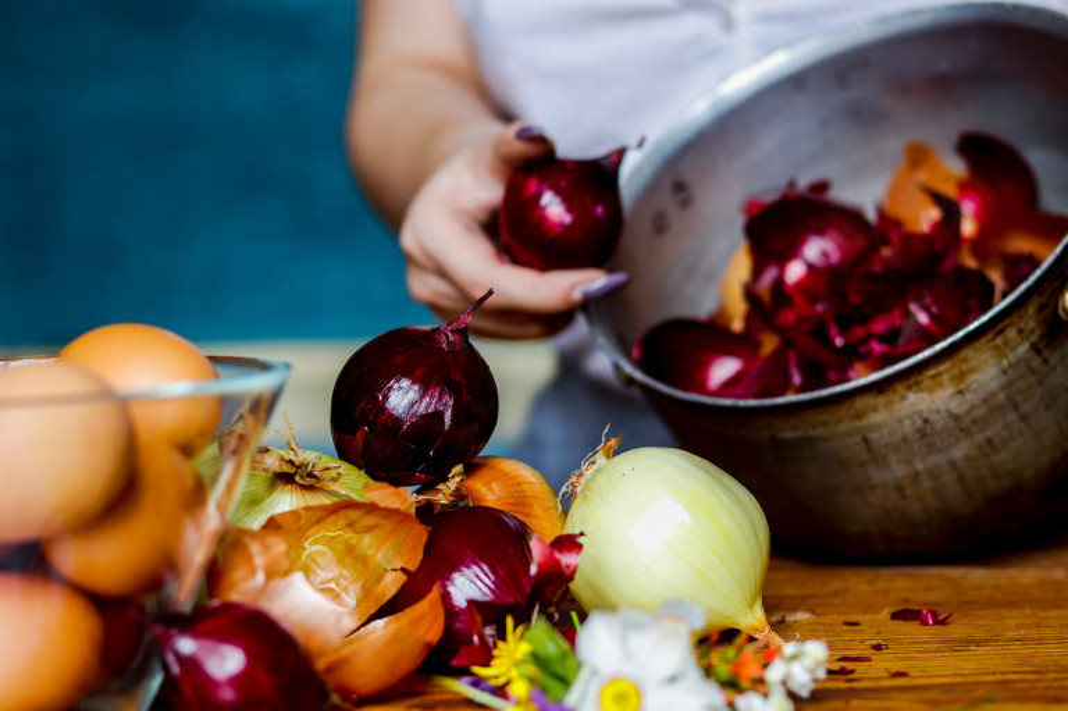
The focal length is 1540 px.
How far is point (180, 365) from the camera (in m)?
0.513
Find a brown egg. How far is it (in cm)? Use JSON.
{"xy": [152, 370], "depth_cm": 50.6}
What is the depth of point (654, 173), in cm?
84.2
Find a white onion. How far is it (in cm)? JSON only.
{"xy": [670, 537], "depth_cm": 56.1}
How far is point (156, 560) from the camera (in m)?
0.480
